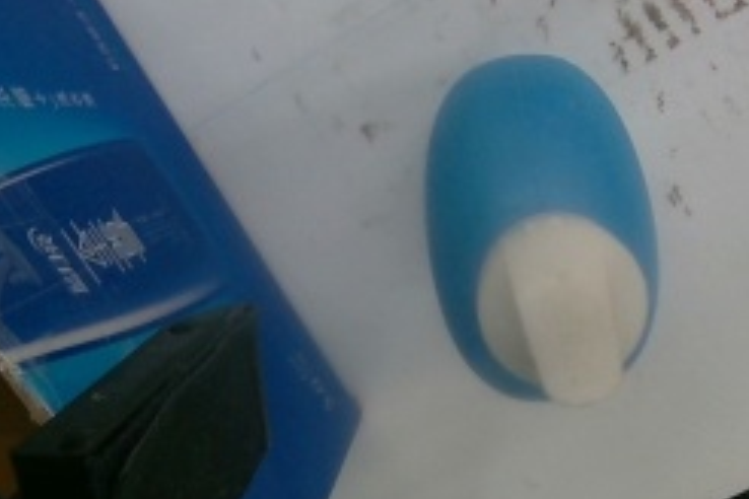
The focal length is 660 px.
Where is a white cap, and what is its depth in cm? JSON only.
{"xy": [561, 281], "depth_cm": 12.0}
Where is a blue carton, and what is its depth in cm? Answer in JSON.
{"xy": [10, 144], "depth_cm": 18.6}
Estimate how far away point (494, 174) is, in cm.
14.4
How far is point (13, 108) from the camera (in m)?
0.194
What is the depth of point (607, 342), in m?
0.119
